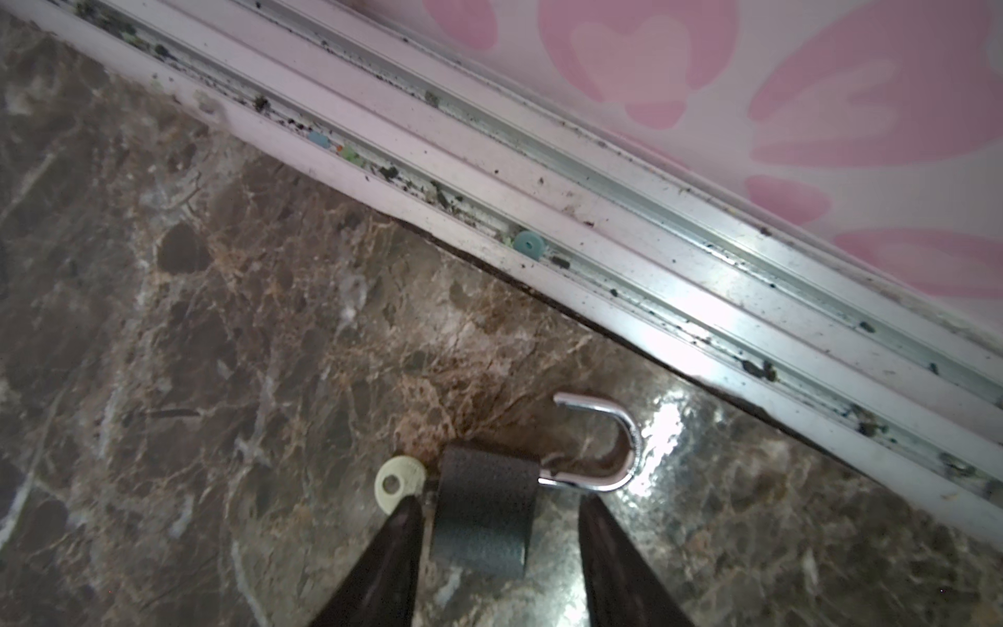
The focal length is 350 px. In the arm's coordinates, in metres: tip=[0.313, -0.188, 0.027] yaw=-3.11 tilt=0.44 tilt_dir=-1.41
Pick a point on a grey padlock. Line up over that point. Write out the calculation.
Grey padlock: pixel (481, 521)
Spot straight below the gripper: (496, 499)
Offset right in the picture ≈ -0.004 m
Offset up in the picture ≈ -0.006 m
Picture right, in the arm's axes = (cos(yaw), sin(yaw)) = (cos(-3.11), sin(-3.11)) = (-1.000, -0.032)
Picture up, in the arm's axes = (-sin(yaw), cos(yaw)) = (0.032, -1.000)
Move = offset right × picture right + offset up × picture up = -0.004 × (-1.000, -0.032) + (-0.006) × (0.032, -1.000) = (0.004, 0.006) m
New position = tip + move = (0.313, -0.188) + (0.004, 0.006) = (0.317, -0.182) m
Length of the move = √(0.004² + 0.006²) = 0.007 m
Lined up before moving (within 0.02 m)? 0.007 < 0.02, so yes
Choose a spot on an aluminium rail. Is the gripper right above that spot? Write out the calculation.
Aluminium rail: pixel (597, 255)
Spot straight below the gripper: (496, 499)
Offset right in the picture ≈ 0.035 m
Offset up in the picture ≈ 0.069 m
Picture right, in the arm's axes = (cos(yaw), sin(yaw)) = (cos(-3.11), sin(-3.11)) = (-1.000, -0.032)
Picture up, in the arm's axes = (-sin(yaw), cos(yaw)) = (0.032, -1.000)
Move = offset right × picture right + offset up × picture up = 0.035 × (-1.000, -0.032) + 0.069 × (0.032, -1.000) = (-0.033, -0.070) m
New position = tip + move = (0.313, -0.188) + (-0.033, -0.070) = (0.280, -0.258) m
Length of the move = √((-0.033)² + (-0.070)²) = 0.077 m
Lined up (within 0.02 m)? 0.077 ≥ 0.02, so no
